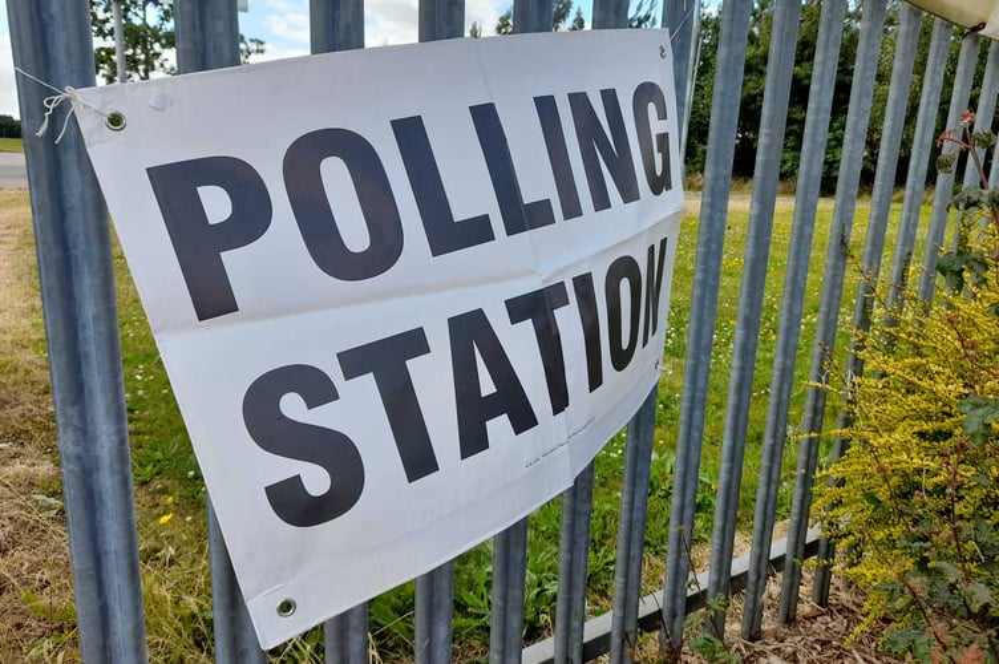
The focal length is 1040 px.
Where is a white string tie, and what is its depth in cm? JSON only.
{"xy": [57, 101], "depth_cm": 105.4}
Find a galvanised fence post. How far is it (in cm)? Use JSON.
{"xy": [918, 160], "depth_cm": 223.5}
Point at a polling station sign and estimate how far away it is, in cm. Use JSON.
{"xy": [396, 286], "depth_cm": 116.3}
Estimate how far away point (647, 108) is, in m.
1.487
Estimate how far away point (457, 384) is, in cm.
123.5
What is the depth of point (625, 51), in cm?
143.8
